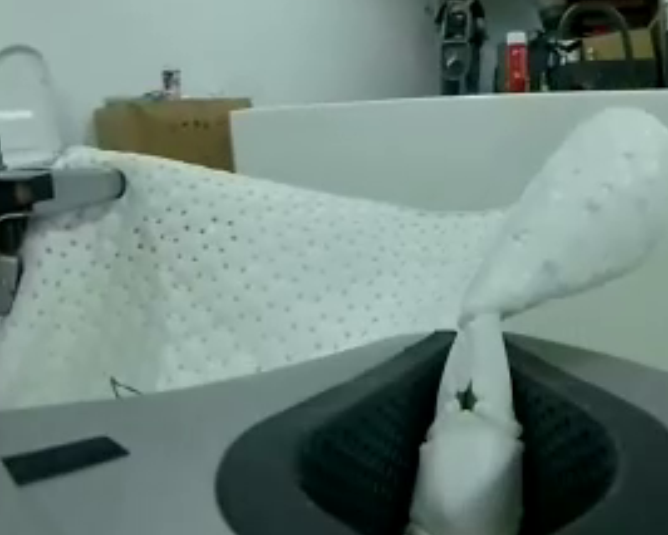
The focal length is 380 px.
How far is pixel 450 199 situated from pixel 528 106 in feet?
0.518

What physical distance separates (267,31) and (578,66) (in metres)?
2.239

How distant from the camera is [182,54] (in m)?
2.231

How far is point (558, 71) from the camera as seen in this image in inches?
74.08

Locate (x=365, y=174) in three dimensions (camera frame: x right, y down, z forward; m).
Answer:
(0.042, -0.133, 0.555)

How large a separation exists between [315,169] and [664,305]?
538mm

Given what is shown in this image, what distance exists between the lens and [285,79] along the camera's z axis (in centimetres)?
276.2

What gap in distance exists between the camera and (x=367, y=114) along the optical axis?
51.5 cm

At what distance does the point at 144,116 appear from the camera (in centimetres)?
153.6

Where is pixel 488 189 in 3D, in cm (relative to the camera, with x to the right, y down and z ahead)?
(17.9, -8.7, 42.2)

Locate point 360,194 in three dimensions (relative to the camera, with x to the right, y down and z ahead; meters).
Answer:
(0.037, -0.107, 0.577)

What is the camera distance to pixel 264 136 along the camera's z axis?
0.713 m

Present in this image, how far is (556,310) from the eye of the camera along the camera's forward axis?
41.8 centimetres

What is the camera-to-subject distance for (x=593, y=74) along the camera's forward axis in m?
1.760

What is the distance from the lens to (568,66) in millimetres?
1835
